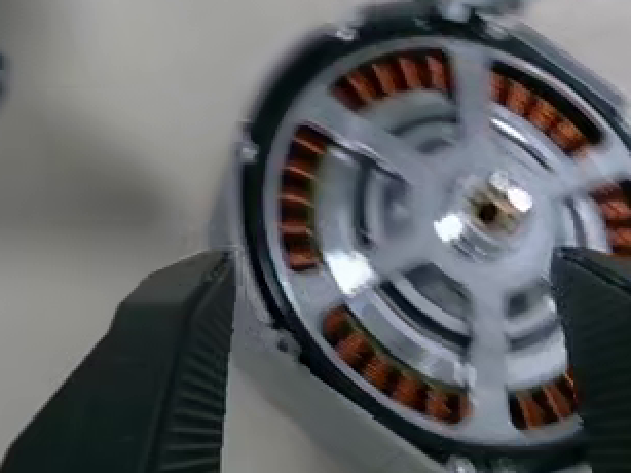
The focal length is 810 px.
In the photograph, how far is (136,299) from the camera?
83 mm

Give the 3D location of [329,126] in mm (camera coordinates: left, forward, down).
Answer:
(-3, 150, -20)

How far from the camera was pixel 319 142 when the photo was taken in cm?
14.9

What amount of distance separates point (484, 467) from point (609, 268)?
53 mm

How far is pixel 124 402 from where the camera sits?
68mm

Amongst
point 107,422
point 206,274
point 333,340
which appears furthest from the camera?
point 333,340

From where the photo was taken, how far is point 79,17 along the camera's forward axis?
171 millimetres

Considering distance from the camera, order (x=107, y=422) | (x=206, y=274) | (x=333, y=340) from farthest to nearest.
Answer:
1. (x=333, y=340)
2. (x=206, y=274)
3. (x=107, y=422)

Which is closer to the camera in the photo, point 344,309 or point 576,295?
point 576,295

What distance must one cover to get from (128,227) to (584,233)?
88mm

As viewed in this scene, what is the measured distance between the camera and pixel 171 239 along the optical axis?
159 mm

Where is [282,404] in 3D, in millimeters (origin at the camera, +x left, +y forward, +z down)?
(6, 150, 30)

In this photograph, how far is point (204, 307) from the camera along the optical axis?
83 mm

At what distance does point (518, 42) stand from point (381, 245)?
0.06 metres

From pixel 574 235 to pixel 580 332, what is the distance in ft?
0.21

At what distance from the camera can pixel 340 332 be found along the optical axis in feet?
0.45

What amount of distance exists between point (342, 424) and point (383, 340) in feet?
0.06

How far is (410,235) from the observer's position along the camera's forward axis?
0.15 metres

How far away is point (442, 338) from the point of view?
14.2 cm

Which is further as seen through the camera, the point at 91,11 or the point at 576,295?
the point at 91,11

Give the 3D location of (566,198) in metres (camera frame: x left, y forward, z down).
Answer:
(-0.048, 0.158, -0.007)

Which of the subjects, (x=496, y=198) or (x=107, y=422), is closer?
(x=107, y=422)
